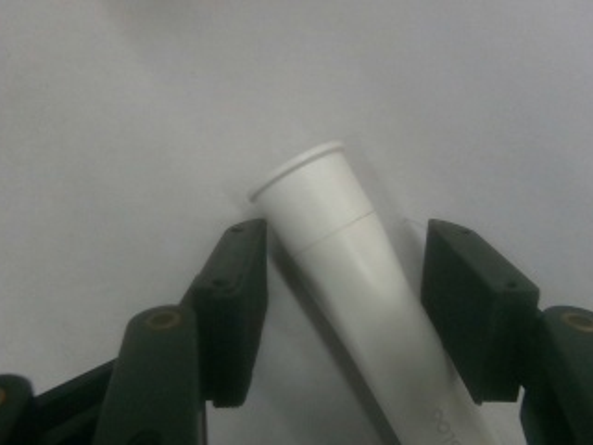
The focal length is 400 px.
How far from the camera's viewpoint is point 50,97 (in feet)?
0.393

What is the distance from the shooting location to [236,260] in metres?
0.077

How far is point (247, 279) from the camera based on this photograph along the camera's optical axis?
2.88 inches

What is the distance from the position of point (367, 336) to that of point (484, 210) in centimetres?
6.2

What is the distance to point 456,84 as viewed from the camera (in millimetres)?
122

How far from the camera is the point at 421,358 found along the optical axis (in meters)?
0.080

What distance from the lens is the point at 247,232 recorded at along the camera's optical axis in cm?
8.9

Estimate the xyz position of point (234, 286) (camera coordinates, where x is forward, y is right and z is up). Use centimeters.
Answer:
(6.9, -1.1, -1.1)

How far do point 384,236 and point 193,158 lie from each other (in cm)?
6.3

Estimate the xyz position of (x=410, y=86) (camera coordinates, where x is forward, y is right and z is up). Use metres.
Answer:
(0.122, 0.035, 0.042)

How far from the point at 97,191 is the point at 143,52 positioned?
4.4cm

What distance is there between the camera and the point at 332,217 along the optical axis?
0.296ft

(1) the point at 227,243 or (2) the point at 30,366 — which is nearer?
(1) the point at 227,243

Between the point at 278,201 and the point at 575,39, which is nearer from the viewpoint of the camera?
the point at 278,201

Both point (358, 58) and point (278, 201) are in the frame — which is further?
point (358, 58)

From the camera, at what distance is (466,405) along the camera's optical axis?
0.271 feet

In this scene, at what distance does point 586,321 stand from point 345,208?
4.9 cm

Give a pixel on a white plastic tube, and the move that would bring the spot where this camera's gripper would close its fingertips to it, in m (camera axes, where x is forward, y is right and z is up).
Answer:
(334, 243), offset (-0.021, -0.004, 0.002)
